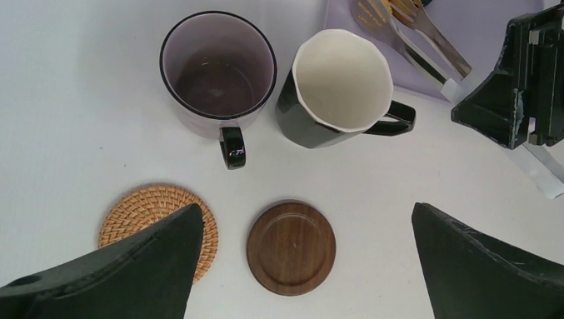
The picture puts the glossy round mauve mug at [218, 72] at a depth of 0.364 meters.
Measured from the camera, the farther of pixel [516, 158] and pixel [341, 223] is pixel [341, 223].
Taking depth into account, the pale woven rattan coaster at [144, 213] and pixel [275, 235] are 0.121 meters apart.
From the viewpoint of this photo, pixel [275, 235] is 0.349 meters away.
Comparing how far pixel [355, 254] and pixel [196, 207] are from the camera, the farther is pixel [355, 254].
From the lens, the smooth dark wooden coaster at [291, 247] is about 0.350 meters away.
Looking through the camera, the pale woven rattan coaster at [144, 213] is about 0.330 meters away.
